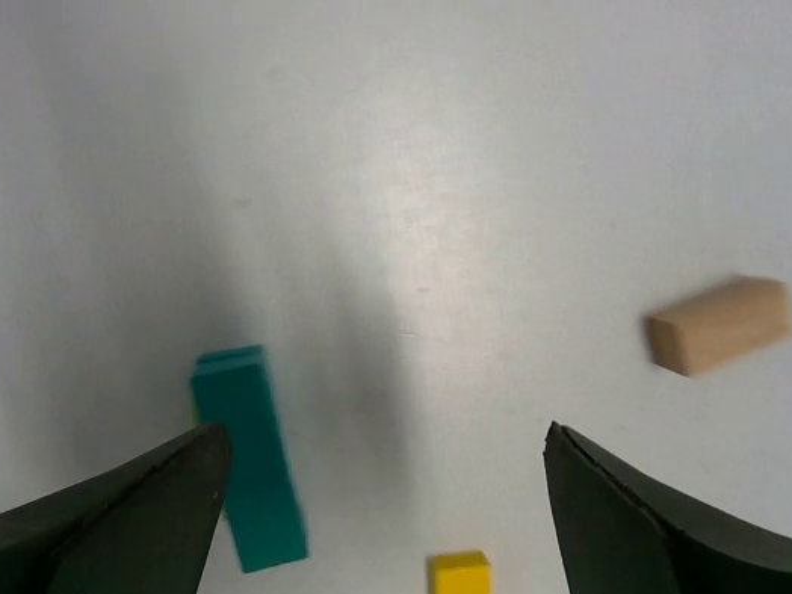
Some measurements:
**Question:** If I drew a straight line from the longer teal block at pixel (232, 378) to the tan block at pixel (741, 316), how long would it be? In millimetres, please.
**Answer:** That's roughly 199 millimetres.

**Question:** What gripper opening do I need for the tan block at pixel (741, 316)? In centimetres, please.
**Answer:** Close to 3.2 centimetres.

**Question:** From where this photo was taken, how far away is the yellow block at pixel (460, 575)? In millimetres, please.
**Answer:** Looks like 257 millimetres.

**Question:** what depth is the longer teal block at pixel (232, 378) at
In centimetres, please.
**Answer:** Around 19.7 centimetres.

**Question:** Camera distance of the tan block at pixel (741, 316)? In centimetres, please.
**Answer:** That's 23.8 centimetres.

